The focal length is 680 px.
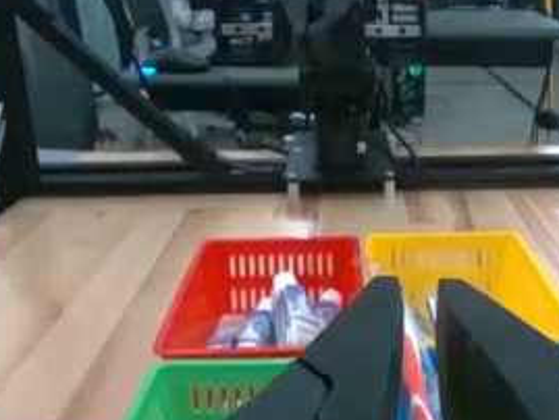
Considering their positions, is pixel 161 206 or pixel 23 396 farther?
pixel 161 206

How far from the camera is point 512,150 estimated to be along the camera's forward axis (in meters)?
0.85

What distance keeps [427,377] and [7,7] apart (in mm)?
602

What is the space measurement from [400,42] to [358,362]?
1.747 feet

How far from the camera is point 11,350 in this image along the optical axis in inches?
18.96

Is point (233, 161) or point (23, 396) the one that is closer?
point (23, 396)

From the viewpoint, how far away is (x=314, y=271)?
1.614ft

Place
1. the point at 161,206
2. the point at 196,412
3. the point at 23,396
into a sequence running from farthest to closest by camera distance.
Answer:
the point at 161,206 → the point at 23,396 → the point at 196,412

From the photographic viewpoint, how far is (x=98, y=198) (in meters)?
0.78

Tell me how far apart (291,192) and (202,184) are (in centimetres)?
10.5

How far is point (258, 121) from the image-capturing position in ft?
3.80

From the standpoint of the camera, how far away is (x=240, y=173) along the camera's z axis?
30.20 inches

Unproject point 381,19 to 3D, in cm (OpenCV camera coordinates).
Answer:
(9.0, -16.5, 57.5)

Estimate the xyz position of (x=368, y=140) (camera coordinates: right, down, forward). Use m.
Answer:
(0.106, -0.081, 0.774)

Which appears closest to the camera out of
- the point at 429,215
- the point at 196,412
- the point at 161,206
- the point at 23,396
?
the point at 196,412

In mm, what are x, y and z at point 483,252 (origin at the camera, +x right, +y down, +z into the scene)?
(150, 31, 480)

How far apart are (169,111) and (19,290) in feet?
2.11

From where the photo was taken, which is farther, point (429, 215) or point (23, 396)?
point (429, 215)

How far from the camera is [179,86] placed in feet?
3.75

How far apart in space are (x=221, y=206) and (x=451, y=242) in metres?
0.31

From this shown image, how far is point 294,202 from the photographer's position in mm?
730

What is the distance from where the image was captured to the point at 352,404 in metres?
0.07

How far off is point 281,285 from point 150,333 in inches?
4.12
